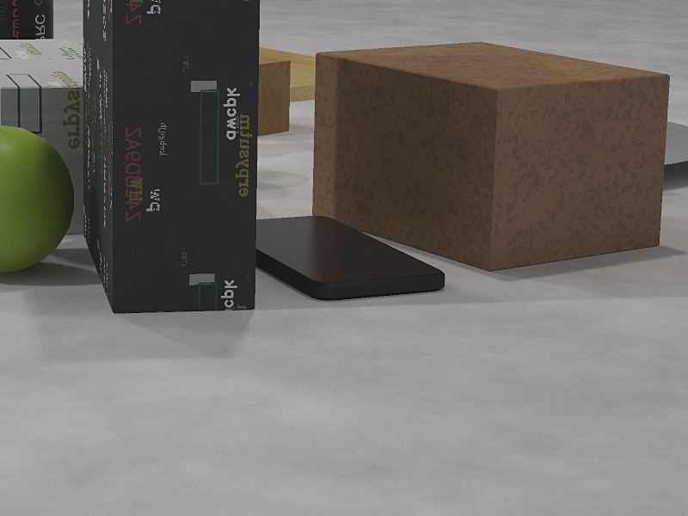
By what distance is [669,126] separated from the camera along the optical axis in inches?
51.77

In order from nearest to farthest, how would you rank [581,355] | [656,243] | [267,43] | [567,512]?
[567,512], [581,355], [656,243], [267,43]

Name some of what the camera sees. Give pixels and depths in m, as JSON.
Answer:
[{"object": "phone", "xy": [338, 261], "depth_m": 0.934}]

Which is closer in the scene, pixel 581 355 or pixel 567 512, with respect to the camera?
pixel 567 512

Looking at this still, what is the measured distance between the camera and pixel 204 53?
0.843m

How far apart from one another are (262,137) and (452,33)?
65.7cm

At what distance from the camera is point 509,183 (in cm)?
95.2

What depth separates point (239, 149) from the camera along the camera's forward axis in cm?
85.6

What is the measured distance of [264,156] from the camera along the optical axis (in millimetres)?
1249

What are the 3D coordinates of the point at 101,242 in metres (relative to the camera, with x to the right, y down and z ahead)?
(-0.111, -0.007, 0.909)

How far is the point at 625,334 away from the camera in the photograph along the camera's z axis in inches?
33.47

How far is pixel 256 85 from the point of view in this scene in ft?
2.791

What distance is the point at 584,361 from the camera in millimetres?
807

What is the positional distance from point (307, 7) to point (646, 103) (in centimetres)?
117.9

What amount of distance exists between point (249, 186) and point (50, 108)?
17.7 cm

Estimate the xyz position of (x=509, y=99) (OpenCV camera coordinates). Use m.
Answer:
(0.079, -0.075, 0.941)

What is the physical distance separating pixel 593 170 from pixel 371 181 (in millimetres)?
117

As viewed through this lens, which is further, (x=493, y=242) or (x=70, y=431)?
(x=493, y=242)
